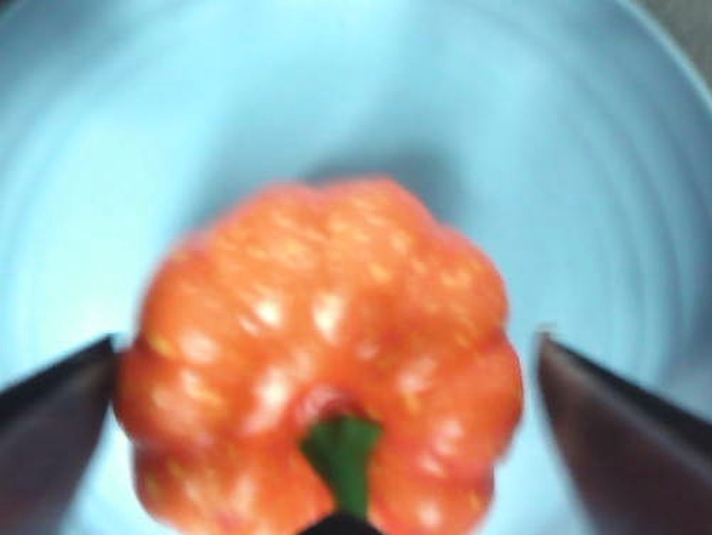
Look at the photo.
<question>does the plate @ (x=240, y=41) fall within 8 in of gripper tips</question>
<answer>Yes</answer>
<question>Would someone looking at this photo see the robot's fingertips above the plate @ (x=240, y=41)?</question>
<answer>No</answer>
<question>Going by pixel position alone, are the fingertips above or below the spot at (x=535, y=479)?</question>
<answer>Above</answer>
